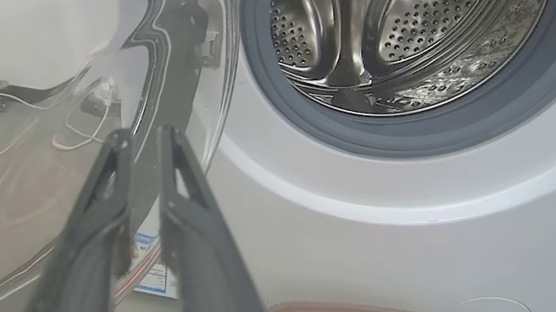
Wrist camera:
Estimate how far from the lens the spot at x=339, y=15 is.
The depth is 86.4 cm.

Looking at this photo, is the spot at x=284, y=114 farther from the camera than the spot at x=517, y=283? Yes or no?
No.

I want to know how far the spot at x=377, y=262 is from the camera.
Maybe 63.5 cm.

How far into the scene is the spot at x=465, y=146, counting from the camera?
Roughly 56.6 cm from the viewpoint.

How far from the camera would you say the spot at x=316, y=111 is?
Maybe 54.9 cm.

